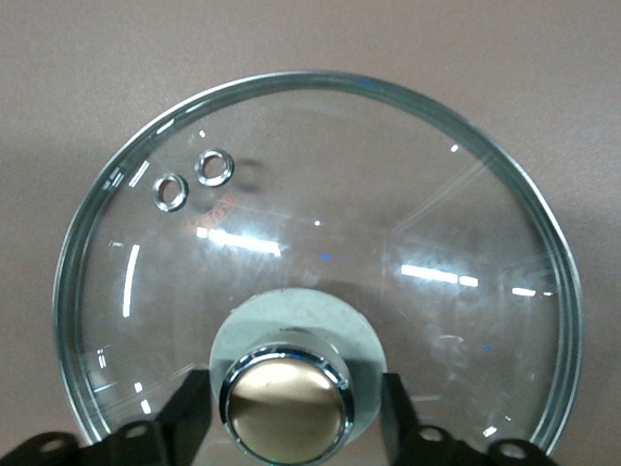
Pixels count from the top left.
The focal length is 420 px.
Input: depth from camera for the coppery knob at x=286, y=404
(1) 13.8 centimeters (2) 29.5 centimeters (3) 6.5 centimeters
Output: (1)
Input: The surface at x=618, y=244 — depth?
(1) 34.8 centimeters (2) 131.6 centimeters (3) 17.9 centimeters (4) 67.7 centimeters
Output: (3)
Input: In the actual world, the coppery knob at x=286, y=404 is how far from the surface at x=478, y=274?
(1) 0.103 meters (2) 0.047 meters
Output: (1)
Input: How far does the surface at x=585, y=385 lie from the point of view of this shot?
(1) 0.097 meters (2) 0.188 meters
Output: (2)
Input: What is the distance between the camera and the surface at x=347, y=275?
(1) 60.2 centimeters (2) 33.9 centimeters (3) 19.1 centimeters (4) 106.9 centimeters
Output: (3)
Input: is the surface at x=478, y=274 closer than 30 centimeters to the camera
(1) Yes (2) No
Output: (1)
